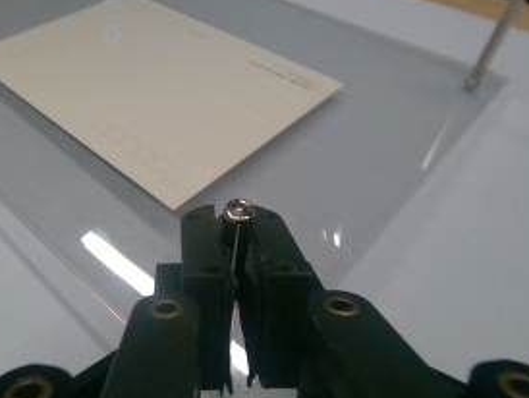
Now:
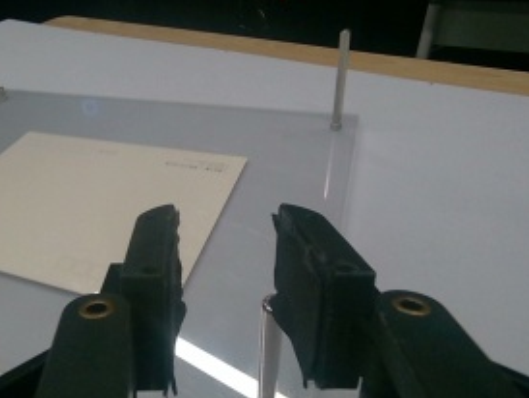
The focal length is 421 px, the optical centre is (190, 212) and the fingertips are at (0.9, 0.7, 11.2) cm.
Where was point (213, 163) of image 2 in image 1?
[302, 77]
